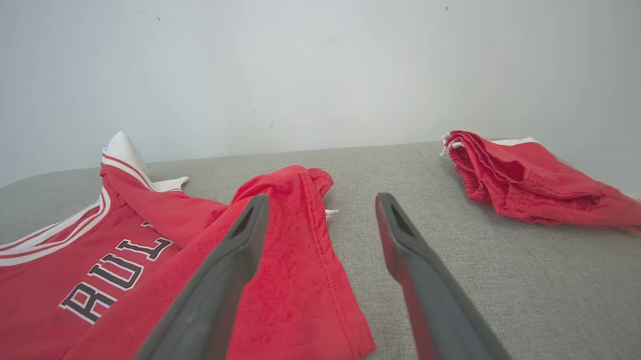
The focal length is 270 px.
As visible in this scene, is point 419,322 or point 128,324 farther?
point 128,324

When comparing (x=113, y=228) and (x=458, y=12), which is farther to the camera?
(x=458, y=12)

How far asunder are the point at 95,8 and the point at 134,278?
621 mm

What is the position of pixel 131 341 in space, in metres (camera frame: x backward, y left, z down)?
(-0.179, 0.131, 0.112)

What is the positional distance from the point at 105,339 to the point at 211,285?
18.2 cm

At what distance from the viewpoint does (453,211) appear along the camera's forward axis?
282 mm

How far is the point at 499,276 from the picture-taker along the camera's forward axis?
0.687 feet

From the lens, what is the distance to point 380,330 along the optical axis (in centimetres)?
18.4

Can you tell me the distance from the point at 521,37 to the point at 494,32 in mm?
58

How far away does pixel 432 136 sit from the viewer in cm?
63.1

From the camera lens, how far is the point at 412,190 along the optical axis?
1.058 ft

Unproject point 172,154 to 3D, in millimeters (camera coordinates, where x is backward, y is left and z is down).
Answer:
(-705, 383, -65)

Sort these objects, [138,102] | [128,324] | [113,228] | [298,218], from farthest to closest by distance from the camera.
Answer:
[138,102] > [113,228] > [298,218] > [128,324]

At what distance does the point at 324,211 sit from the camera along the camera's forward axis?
0.867 feet

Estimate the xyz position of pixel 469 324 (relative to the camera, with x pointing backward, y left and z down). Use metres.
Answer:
(-0.057, -0.034, 0.033)

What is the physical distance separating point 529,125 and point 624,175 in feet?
1.090

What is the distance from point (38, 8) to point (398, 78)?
781 millimetres

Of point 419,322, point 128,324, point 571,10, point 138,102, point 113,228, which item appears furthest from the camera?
point 138,102

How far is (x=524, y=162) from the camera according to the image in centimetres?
23.9

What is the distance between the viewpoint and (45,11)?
56.7 cm

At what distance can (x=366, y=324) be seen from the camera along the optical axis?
0.183 meters

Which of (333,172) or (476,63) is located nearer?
(333,172)

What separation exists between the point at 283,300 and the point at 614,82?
2.650 feet
